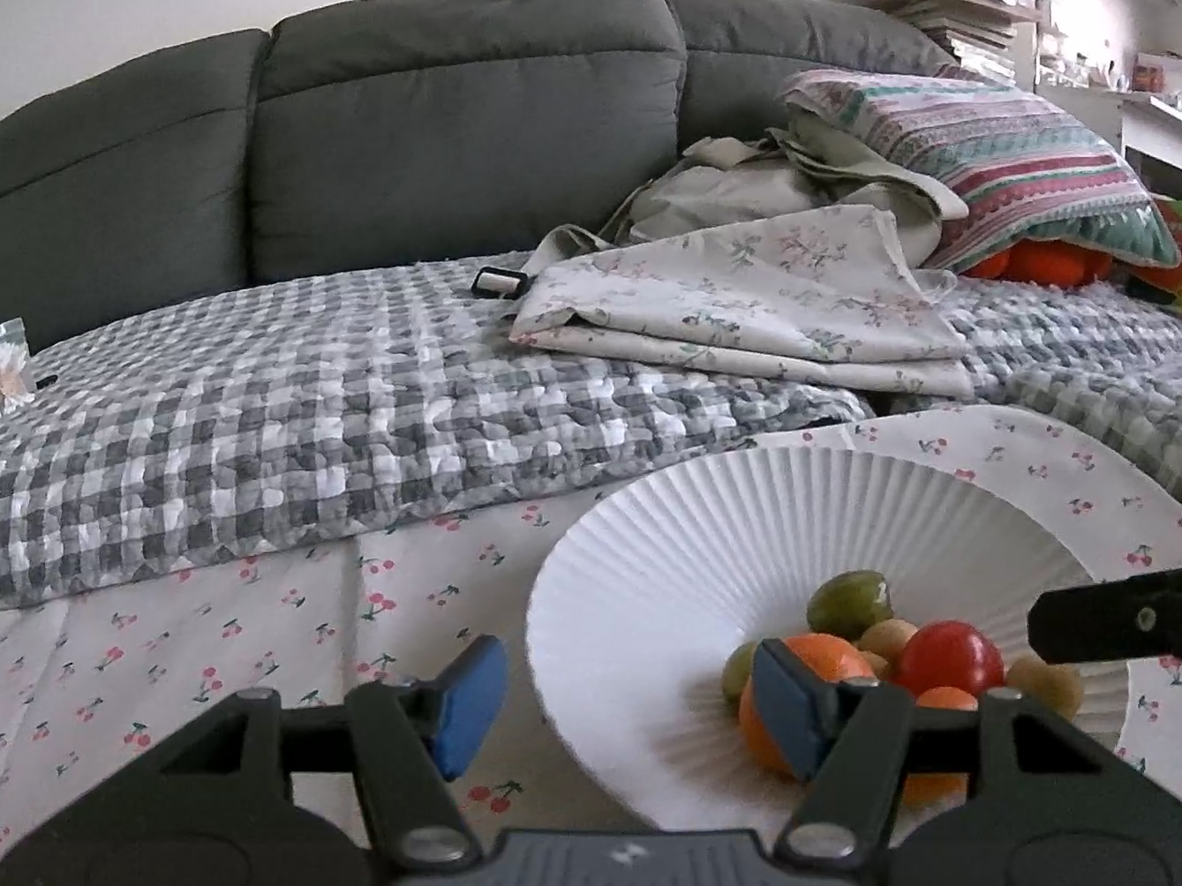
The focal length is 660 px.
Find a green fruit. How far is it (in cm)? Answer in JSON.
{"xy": [731, 665], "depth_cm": 21.8}
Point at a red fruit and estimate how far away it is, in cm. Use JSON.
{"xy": [946, 653], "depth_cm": 18.6}
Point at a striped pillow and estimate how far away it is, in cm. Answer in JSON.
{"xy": [1030, 171], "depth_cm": 49.5}
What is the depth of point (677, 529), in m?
0.278
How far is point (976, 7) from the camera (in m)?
0.801
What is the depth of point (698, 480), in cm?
29.5
